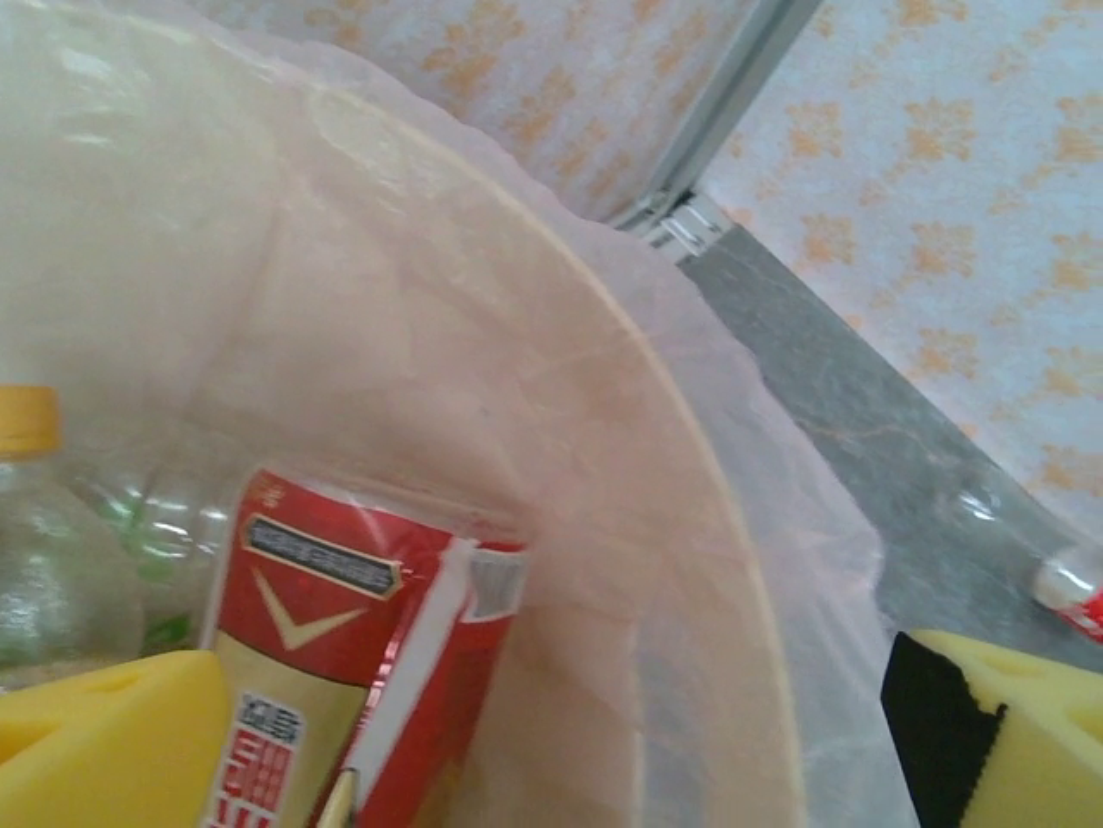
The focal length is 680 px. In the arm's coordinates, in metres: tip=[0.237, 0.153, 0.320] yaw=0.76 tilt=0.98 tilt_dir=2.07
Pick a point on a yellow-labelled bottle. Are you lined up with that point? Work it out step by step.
Yellow-labelled bottle: pixel (71, 595)
Going straight down, the gripper lands at: (448, 705)
Offset right in the image ≈ -0.093 m
Offset up in the image ≈ 0.029 m
Image right, in the arm's axes = (cos(yaw), sin(yaw)) = (cos(0.76), sin(0.76)) = (0.725, 0.689)
Image up, in the arm's axes = (-sin(yaw), cos(yaw)) = (-0.689, 0.725)
Move = offset right × image right + offset up × image up = -0.093 × (0.725, 0.689) + 0.029 × (-0.689, 0.725) = (-0.087, -0.043) m
New position = tip + move = (0.237, 0.153) + (-0.087, -0.043) = (0.150, 0.110) m
Length of the move = √((-0.087)² + (-0.043)²) = 0.097 m
Lined up (within 0.02 m)? 0.097 ≥ 0.02, so no
